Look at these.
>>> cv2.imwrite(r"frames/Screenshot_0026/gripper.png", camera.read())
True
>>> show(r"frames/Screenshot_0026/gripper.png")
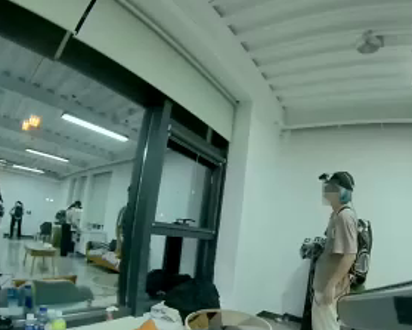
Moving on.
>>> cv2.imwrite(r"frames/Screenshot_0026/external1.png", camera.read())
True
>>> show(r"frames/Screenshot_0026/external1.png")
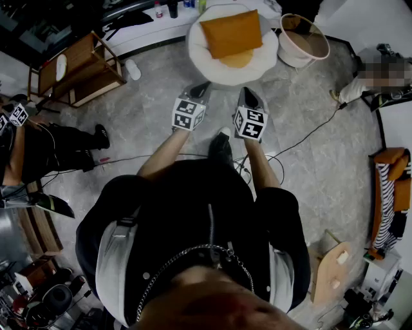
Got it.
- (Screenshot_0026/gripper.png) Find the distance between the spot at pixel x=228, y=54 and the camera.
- approx. 203 centimetres
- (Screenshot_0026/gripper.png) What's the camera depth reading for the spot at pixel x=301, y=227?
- approx. 259 centimetres
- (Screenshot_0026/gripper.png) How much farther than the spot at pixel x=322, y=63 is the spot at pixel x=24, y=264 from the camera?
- approx. 124 centimetres
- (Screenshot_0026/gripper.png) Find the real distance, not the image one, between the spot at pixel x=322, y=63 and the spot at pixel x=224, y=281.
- approx. 238 centimetres
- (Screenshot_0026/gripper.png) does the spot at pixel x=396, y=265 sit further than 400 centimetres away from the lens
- no
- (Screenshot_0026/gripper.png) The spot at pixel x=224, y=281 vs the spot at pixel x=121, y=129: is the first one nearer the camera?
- yes
